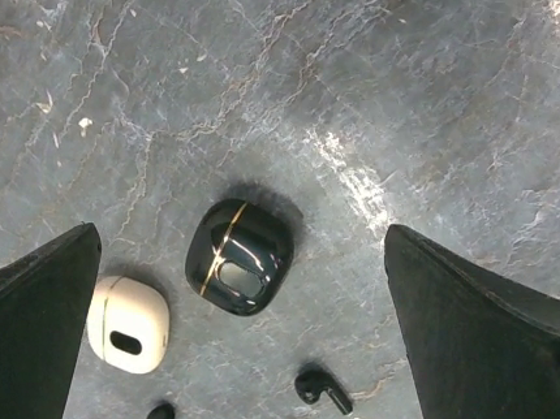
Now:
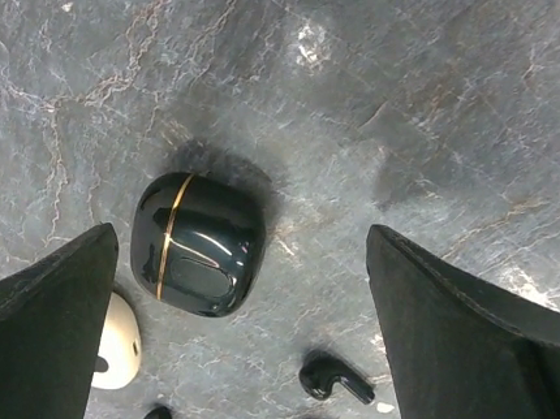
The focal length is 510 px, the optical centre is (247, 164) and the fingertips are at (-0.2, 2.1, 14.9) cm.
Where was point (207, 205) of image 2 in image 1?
[256, 225]
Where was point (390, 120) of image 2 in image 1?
[396, 184]
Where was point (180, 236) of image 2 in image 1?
[231, 245]
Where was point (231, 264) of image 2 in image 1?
[264, 274]
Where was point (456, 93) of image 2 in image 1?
[443, 172]
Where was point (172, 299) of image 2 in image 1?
[213, 296]
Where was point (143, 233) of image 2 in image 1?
[200, 242]
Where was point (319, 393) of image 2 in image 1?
[310, 397]
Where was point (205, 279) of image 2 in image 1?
[243, 280]
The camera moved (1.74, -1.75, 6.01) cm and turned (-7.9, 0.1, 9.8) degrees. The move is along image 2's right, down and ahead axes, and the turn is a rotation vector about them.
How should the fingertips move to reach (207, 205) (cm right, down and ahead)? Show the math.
Match in image 1: (256, 225)
Lens distortion: small
Corrected for the turn = (256, 225) rotated by (7.9, -0.1, -9.8) degrees = (259, 152)
Shift in y = 152 − 205 = -53 px
Pixels from centre = 152 − 164 = -12 px
Depth = (focal length × move down − pixels from centre × move ahead) / shift = (510 × (-1.75) − (-12) × 6.01) / (-53) = (-892.5 − (-72.12)) / (-53) = -820.38 / (-53) = 15.5 cm
Right of the camera = (x − centre x) × depth / focal length = (207 − 247) × 15.5 / 510 = -1.2 cm
Down from the camera = (y − centre y) × depth / focal length = (205 − 164) × 15.5 / 510 = 1.2 cm
Offset = (right, down, depth) − fingertips = (-1.2, 1.2, 15.5) − (-0.2, 2.1, 14.9) = (-1.0, -0.9, 0.6) cm
Between the fingers? maybe
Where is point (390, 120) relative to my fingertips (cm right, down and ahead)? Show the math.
Match in image 1: (396, 184)
Lens distortion: small
Corrected for the turn = (396, 184) rotated by (7.9, -0.1, -9.8) degrees = (391, 88)
Shift in y = 88 − 120 = -32 px
Pixels from centre = 88 − 164 = -76 px
Depth = (focal length × move down − pixels from centre × move ahead) / shift = (510 × (-1.75) − (-76) × 6.01) / (-32) = (-892.5 − (-456.76)) / (-32) = -435.74 / (-32) = 13.6 cm
Right of the camera = (x − centre x) × depth / focal length = (390 − 247) × 13.6 / 510 = 3.8 cm
Down from the camera = (y − centre y) × depth / focal length = (120 − 164) × 13.6 / 510 = -1.2 cm
Offset = (right, down, depth) − fingertips = (3.8, -1.2, 13.6) − (-0.2, 2.1, 14.9) = (4.0, -3.3, -1.3) cm
Between the fingers? no
